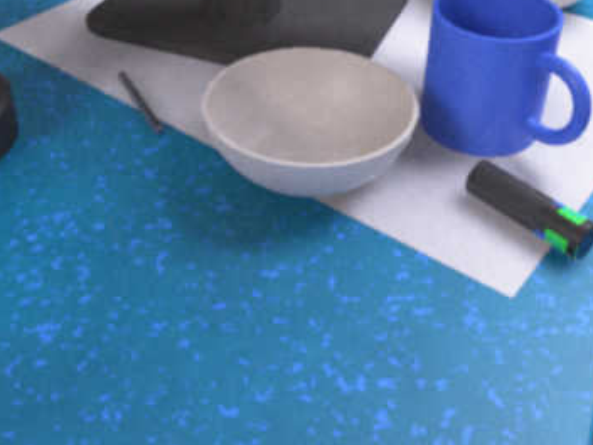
Along the camera's viewing axis, the battery at (533, 209) is forty-two centimetres out.
The z-distance from the camera to the spot at pixel (322, 37) is fifty-seven centimetres.
Relative to the camera, the mug at (496, 76) sits at a depth of forty-five centimetres.
